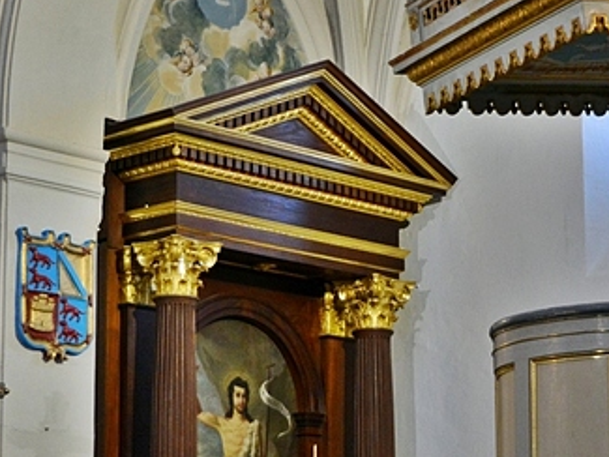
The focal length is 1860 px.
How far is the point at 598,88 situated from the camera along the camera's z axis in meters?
6.56

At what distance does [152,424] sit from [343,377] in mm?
1692

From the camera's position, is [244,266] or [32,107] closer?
[32,107]

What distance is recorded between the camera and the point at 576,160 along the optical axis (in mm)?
11465

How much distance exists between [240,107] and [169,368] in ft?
5.18

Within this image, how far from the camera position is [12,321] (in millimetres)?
8913

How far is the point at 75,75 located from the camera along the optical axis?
31.1 ft

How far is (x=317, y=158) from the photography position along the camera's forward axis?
36.4 feet

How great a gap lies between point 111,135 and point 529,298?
9.36 feet

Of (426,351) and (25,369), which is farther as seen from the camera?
(426,351)

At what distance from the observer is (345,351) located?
38.1 ft

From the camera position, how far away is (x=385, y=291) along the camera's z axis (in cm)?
1155

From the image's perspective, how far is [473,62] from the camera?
615cm

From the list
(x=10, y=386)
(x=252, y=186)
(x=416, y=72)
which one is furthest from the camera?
(x=252, y=186)

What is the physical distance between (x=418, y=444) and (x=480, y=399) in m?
0.55

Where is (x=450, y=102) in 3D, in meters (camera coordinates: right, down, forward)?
(0.50, -0.43, 6.32)

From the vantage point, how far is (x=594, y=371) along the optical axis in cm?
538

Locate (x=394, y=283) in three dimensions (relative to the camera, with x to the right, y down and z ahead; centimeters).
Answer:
(56, 35, 1163)

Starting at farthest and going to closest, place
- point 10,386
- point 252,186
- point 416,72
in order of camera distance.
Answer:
point 252,186
point 10,386
point 416,72

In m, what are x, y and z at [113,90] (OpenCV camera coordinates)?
(-1.03, -0.75, 10.12)

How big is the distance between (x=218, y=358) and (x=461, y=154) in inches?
86.6

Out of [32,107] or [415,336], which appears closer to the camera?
[32,107]

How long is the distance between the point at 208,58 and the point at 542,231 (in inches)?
94.7
